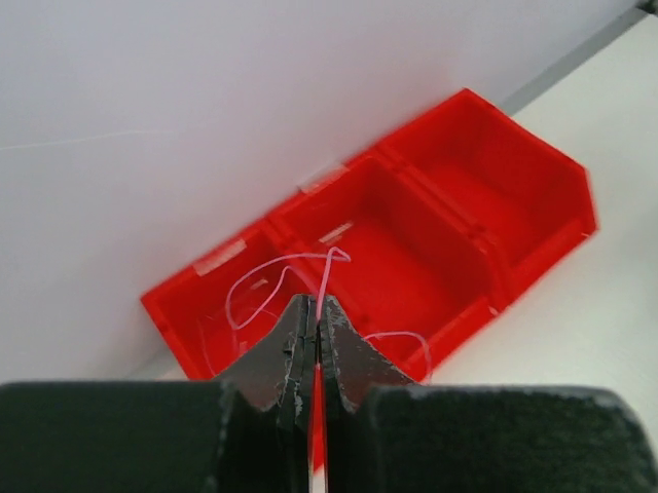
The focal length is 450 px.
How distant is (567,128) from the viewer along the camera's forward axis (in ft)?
1.638

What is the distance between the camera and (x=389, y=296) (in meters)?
0.411

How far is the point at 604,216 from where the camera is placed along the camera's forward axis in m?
0.442

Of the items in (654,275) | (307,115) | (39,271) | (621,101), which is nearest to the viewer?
(39,271)

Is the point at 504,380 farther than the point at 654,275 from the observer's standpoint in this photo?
No

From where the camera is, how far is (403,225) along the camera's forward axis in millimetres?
422

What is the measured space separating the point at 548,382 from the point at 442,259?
134 mm

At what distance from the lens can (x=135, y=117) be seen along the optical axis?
244 millimetres

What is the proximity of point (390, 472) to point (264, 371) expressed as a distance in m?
0.055

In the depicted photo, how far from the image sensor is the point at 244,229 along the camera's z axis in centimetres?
37.1

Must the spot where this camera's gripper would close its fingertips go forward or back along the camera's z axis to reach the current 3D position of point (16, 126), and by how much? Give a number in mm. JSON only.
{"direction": "forward", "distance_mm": 58}

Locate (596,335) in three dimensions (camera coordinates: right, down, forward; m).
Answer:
(0.233, 0.077, 0.386)

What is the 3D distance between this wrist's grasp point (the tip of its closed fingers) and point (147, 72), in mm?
166

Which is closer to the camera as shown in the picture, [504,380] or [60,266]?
[60,266]

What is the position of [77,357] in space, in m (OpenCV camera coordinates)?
(-0.195, 0.087, 0.341)

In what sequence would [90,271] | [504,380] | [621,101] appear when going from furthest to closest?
[621,101], [504,380], [90,271]

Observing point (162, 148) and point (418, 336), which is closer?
point (162, 148)

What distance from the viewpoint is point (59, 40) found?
0.640 ft

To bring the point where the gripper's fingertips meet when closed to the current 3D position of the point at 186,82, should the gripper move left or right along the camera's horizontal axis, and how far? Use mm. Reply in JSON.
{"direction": "left", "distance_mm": 77}

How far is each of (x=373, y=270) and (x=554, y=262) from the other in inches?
6.24

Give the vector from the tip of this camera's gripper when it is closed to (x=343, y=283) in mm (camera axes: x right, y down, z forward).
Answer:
(17, 15, 271)

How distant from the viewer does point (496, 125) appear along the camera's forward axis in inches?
16.70

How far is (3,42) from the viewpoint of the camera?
183mm

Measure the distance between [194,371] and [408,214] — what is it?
8.80 inches

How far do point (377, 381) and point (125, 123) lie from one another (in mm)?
223

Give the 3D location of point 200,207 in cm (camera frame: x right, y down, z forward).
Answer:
(-9.3, -2.8, 32.4)

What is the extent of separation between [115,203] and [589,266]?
0.405 m
